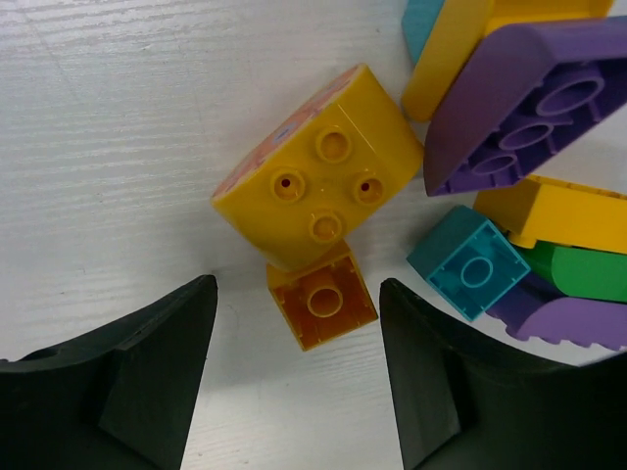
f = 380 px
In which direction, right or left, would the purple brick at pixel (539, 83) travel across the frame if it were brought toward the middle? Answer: Left.
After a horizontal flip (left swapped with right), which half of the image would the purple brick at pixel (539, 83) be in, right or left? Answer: Left.
